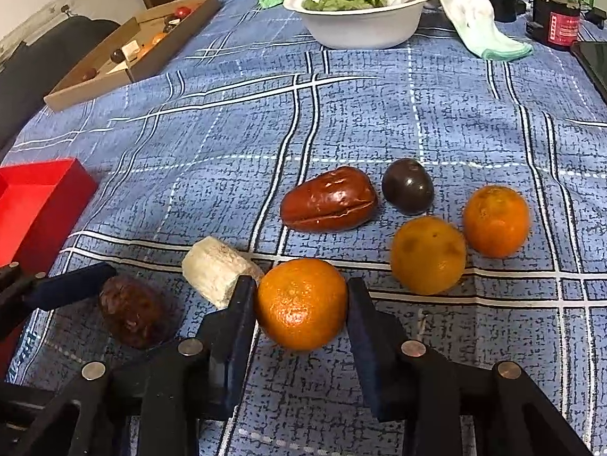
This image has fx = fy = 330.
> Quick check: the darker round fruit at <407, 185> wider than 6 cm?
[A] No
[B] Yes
A
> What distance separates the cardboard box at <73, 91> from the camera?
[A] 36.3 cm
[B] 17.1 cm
A
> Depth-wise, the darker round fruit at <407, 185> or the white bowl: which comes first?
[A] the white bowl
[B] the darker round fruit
B
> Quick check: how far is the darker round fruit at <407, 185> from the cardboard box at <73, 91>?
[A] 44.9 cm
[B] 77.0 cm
A
